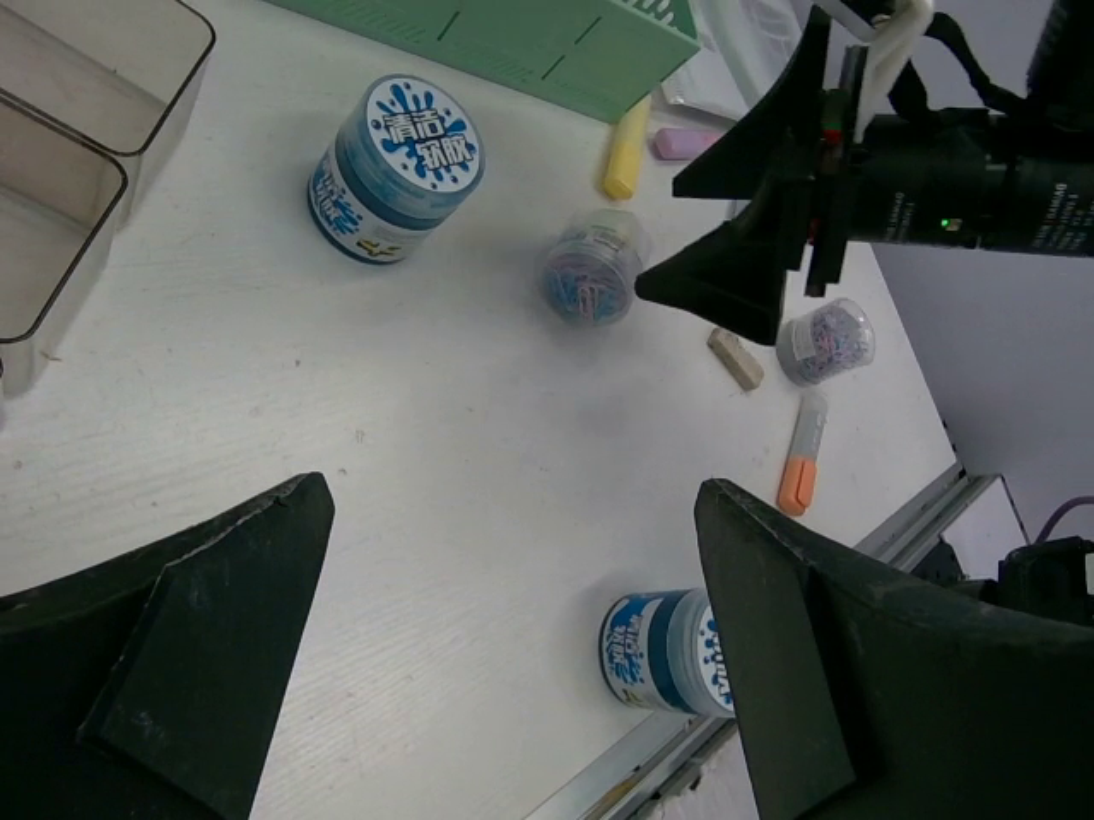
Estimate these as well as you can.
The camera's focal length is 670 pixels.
**Could you tell me the width of the blue-lidded putty jar @ <404, 161>? In m, please.**
0.06 meters

**What is the longest measurement of the blue-lidded putty jar @ <404, 161>? In m, please.**
0.09 meters

**How far off is the blue-lidded putty jar @ <404, 161> from whoever took this picture? In m, please.**
0.30 meters

